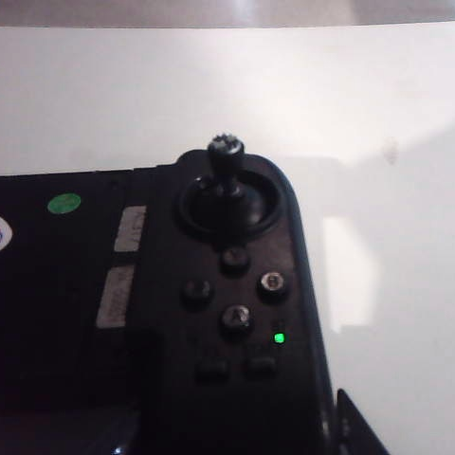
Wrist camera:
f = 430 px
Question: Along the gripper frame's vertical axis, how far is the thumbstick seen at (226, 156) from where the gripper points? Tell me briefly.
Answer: You'd move 4.0 centimetres up.

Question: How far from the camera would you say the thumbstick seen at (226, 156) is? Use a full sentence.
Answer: As far as I can tell, the thumbstick seen at (226, 156) is 10.7 centimetres from the camera.

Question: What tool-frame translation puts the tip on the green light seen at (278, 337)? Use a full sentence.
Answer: For the tool tip to get to the green light seen at (278, 337), move it 0.8 centimetres right, 1.4 centimetres up and 0.3 centimetres forward.

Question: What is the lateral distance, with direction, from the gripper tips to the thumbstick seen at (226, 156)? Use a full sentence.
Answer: The TCP must translate sideways to align with the thumbstick seen at (226, 156), by 0.6 centimetres left.

